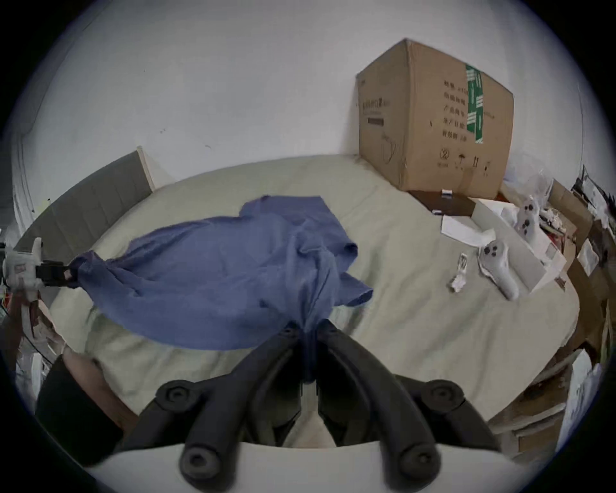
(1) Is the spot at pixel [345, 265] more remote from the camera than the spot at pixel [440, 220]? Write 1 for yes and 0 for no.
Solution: 0
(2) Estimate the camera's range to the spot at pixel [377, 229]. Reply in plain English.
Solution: Judging by eye, the spot at pixel [377, 229] is 36.5 centimeters from the camera.
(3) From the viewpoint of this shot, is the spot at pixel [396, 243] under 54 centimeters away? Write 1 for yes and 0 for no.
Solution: 1
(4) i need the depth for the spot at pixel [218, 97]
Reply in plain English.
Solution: Measured from the camera, the spot at pixel [218, 97] is 74.4 centimeters away.
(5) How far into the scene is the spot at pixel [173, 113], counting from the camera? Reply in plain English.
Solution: The estimated depth of the spot at pixel [173, 113] from the camera is 75.0 centimeters.
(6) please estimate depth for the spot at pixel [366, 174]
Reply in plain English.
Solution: The scene depth at the spot at pixel [366, 174] is 66.1 centimeters.
